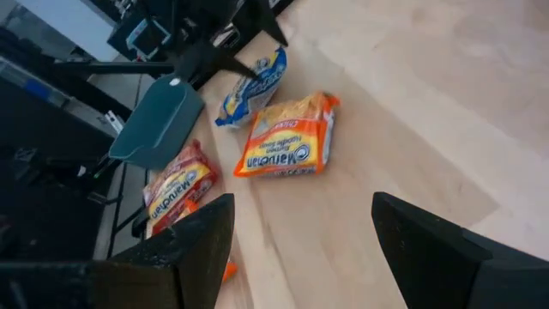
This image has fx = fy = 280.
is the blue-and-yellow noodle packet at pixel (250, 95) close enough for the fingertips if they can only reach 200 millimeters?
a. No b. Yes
a. No

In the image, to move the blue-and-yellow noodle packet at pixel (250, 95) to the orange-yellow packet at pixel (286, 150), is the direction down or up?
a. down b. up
a. down

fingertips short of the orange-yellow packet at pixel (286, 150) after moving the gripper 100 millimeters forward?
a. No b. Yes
b. Yes

